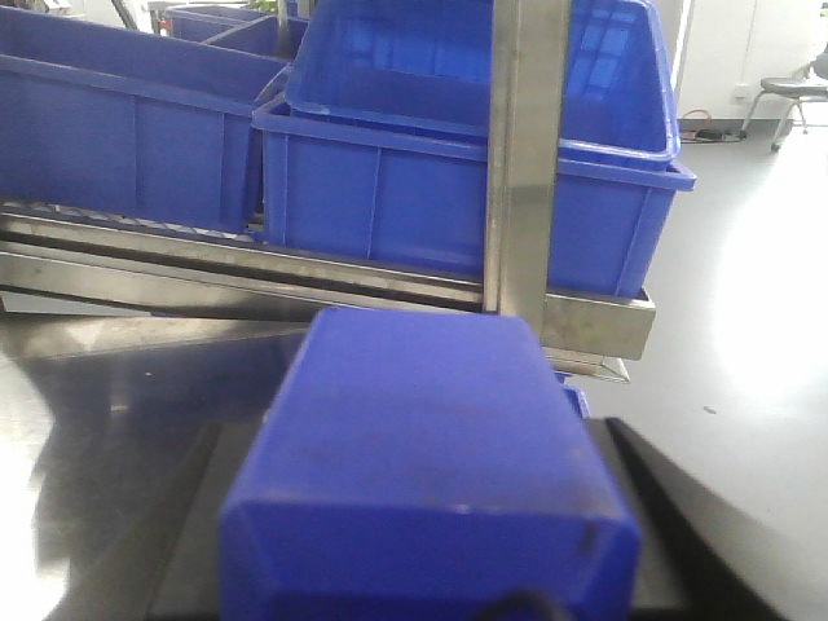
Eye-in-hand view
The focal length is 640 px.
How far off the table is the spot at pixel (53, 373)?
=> 0 mm
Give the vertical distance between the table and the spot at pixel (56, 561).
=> 0 mm
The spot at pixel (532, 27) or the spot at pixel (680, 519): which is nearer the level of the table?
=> the spot at pixel (680, 519)
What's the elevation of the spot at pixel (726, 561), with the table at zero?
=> 254 mm
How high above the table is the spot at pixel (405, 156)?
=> 163 mm
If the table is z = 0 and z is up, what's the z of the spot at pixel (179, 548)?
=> 248 mm
